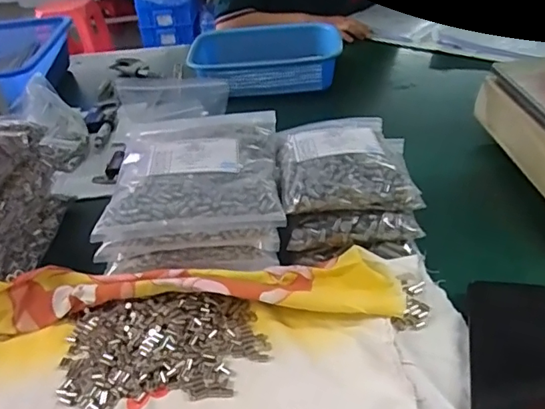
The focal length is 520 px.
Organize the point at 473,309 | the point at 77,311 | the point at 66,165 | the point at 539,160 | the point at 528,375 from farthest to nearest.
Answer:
the point at 66,165
the point at 539,160
the point at 77,311
the point at 473,309
the point at 528,375

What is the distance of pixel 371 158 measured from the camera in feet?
1.864

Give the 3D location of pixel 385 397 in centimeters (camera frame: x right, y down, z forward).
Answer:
(9.4, 16.1, 43.5)

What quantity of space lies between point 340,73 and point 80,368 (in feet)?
2.809

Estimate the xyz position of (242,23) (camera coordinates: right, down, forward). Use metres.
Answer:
(-0.070, -0.424, 1.225)

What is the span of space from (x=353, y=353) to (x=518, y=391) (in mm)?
136

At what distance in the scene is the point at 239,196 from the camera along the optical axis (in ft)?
1.743

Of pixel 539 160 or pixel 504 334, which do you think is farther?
pixel 539 160

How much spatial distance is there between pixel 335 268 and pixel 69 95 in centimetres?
91.7

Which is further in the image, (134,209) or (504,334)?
(134,209)

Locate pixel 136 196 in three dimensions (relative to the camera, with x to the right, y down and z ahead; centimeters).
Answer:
(-13.9, -0.9, 53.5)

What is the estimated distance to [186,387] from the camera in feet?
1.513

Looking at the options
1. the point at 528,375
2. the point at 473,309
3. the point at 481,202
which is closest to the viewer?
the point at 528,375

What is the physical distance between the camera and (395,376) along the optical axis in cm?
44.7

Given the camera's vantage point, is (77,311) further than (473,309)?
Yes

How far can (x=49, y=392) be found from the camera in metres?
0.471

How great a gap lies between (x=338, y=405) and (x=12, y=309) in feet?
1.123

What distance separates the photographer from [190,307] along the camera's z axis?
0.534 metres

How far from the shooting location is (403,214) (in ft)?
1.814

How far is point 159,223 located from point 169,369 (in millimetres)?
141

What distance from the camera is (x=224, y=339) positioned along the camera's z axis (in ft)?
1.644

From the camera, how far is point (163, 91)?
3.277 ft

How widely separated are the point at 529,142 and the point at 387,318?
0.307 meters
